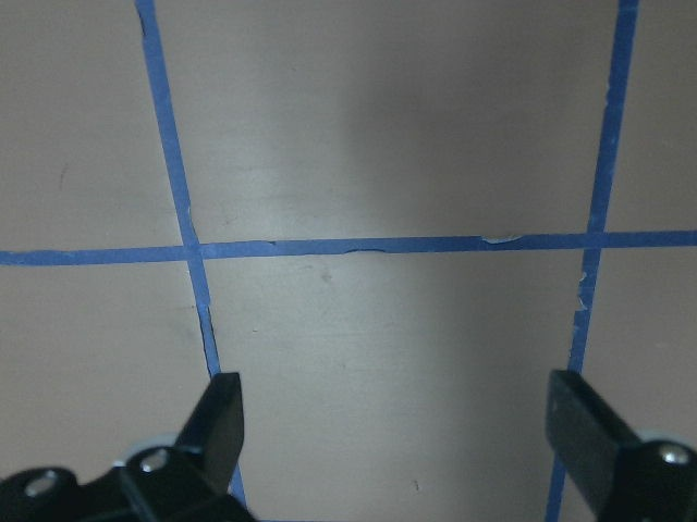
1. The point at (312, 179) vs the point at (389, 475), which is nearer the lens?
the point at (312, 179)
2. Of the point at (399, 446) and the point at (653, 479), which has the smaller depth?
the point at (653, 479)
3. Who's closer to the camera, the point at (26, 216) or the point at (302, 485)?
the point at (26, 216)
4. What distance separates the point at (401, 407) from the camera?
about 349 mm
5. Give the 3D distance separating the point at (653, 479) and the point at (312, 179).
about 231 mm
